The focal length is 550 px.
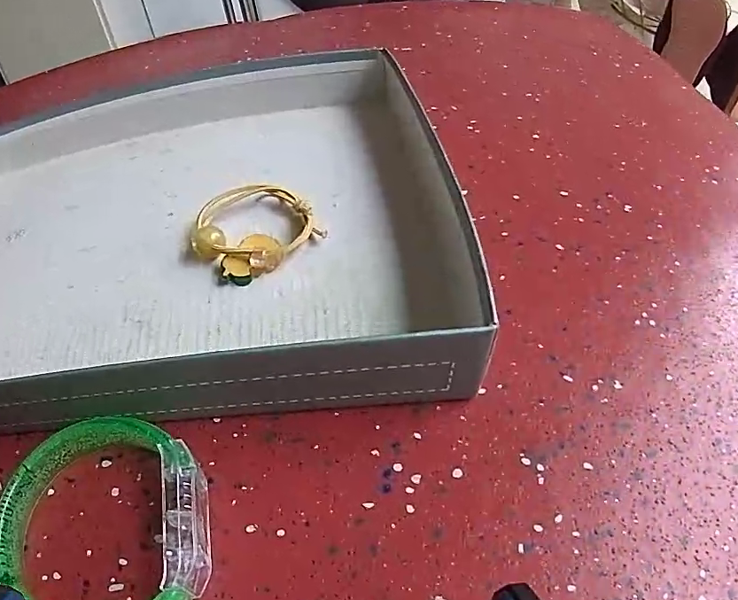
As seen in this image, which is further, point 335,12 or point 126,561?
point 335,12

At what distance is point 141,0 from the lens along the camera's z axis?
1145mm

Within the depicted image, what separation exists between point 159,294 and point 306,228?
6.4cm

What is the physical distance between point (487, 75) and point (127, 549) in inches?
13.79

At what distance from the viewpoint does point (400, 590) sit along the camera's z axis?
135 millimetres

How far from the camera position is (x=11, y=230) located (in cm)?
24.9

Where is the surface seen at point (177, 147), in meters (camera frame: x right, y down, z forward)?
(-0.102, -0.090, 0.288)

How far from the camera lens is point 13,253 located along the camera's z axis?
0.771 ft

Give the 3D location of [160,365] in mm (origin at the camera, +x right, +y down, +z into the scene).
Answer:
(-58, 17, 144)

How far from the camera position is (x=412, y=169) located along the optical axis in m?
0.251

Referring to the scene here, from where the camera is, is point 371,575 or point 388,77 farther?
point 388,77

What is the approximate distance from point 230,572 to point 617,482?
0.409 feet

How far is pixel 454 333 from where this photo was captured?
0.489 ft

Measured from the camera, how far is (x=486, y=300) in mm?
160

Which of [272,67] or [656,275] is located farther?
[272,67]

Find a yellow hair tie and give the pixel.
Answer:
(258,234)

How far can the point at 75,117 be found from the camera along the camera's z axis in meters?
0.287

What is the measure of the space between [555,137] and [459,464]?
213 mm
